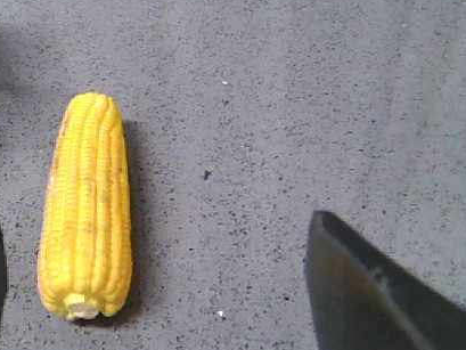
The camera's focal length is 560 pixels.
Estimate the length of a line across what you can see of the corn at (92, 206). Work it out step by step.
Actual size: about 4.8 cm
Edges: (46, 206), (129, 206)
Apparent size = 129 - 46 = 83 px
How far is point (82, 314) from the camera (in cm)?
28.8
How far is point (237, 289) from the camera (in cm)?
31.3
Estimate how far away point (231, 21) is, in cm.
50.6
